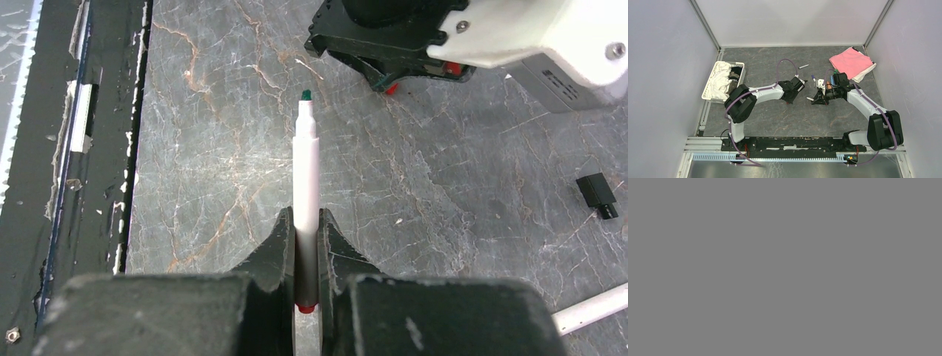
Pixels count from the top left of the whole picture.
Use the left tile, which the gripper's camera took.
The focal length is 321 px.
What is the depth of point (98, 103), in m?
0.30
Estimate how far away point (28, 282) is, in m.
0.26
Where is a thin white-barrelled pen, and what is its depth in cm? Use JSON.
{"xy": [305, 164], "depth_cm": 10.9}
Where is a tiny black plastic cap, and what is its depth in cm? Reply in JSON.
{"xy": [597, 194], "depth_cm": 23.2}
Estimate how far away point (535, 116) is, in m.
0.26
